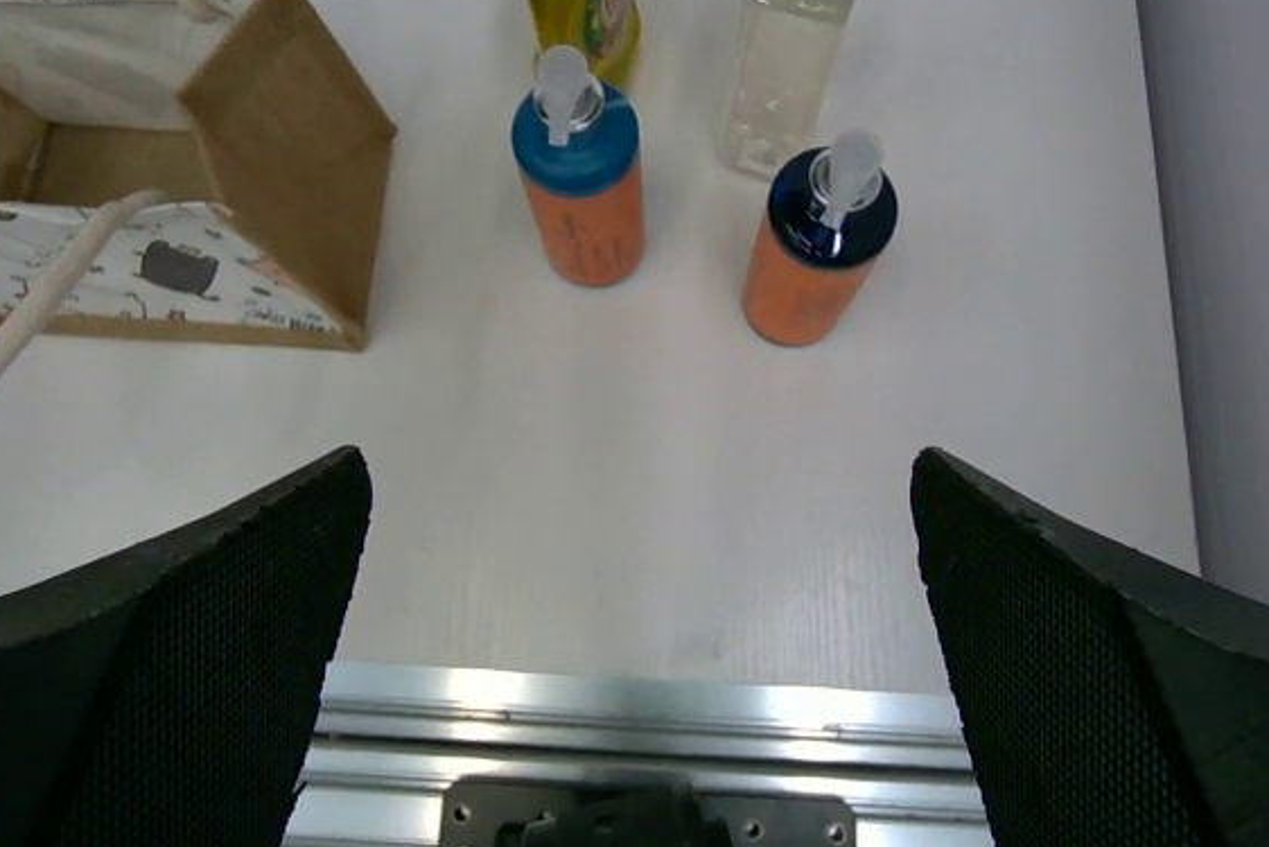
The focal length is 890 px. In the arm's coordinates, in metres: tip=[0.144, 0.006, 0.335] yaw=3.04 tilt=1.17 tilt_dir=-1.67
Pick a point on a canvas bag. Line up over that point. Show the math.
Canvas bag: pixel (208, 172)
Going straight down, the gripper lands at: (644, 563)
Gap right in the image ≈ -0.176 m
Gap up in the image ≈ 0.144 m
Image right, in the arm's axes = (cos(yaw), sin(yaw)) = (cos(3.04), sin(3.04)) = (-0.995, 0.101)
Image up, in the arm's axes = (-sin(yaw), cos(yaw)) = (-0.101, -0.995)
Move = gap right · image right + gap up · image up = -0.176 · (-0.995, 0.101) + 0.144 · (-0.101, -0.995) = (0.161, -0.161) m
Target = tip + move = (0.144, 0.006) + (0.161, -0.161) = (0.305, -0.155) m
Length of the move = √(0.161² + (-0.161)²) = 0.228 m
Lined up to begin with (within 0.02 m)? 0.228 ≥ 0.02, so no
